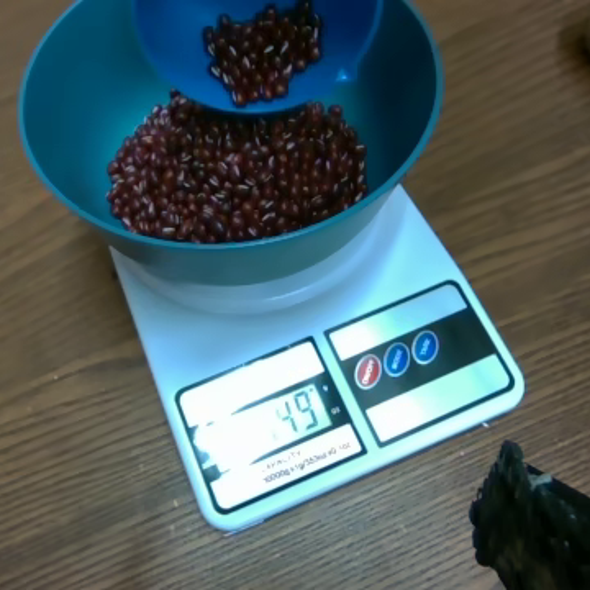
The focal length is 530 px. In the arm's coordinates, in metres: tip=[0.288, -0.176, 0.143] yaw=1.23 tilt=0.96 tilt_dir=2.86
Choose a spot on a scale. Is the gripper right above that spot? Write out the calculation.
Scale: pixel (415, 361)
Spot straight below the gripper: (261, 543)
Offset right in the picture ≈ 0.070 m
Offset up in the picture ≈ 0.072 m
Picture right, in the arm's axes = (cos(yaw), sin(yaw)) = (cos(1.23), sin(1.23)) = (0.334, 0.942)
Picture up, in the arm's axes = (-sin(yaw), cos(yaw)) = (-0.942, 0.334)
Move = offset right × picture right + offset up × picture up = 0.070 × (0.334, 0.942) + 0.072 × (-0.942, 0.334) = (-0.044, 0.090) m
Goal = tip + move = (0.288, -0.176) + (-0.044, 0.090) = (0.244, -0.086) m
Distance to move = √((-0.044)² + 0.090²) = 0.100 m
Lined up (within 0.02 m)? 0.100 ≥ 0.02, so no
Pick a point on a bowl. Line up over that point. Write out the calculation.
Bowl: pixel (64, 113)
Spot straight below the gripper: (261, 543)
Offset right in the picture ≈ -0.084 m
Offset up in the picture ≈ 0.169 m
Picture right, in the arm's axes = (cos(yaw), sin(yaw)) = (cos(1.23), sin(1.23)) = (0.334, 0.942)
Picture up, in the arm's axes = (-sin(yaw), cos(yaw)) = (-0.942, 0.334)
Move = offset right × picture right + offset up × picture up = -0.084 × (0.334, 0.942) + 0.169 × (-0.942, 0.334) = (-0.187, -0.023) m
Goal = tip + move = (0.288, -0.176) + (-0.187, -0.023) = (0.101, -0.199) m
Distance to move = √((-0.187)² + (-0.023)²) = 0.188 m
Lined up before the move (within 0.02 m)? 0.188 ≥ 0.02, so no
